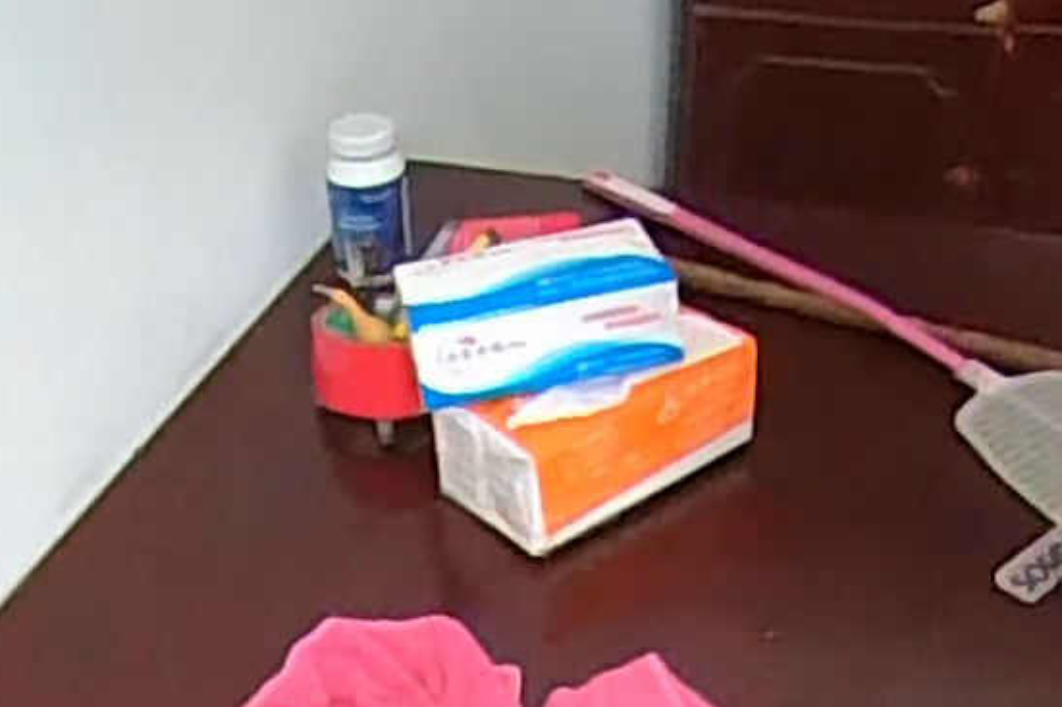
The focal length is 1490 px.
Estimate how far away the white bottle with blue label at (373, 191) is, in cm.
101.4
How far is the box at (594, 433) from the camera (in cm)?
82.5
